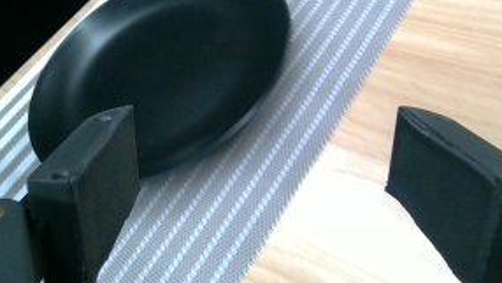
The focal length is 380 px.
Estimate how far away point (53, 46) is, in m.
0.392
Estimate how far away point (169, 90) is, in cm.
28.9
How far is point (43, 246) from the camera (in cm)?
6.6
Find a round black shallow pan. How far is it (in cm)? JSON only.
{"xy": [172, 53], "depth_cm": 30.8}
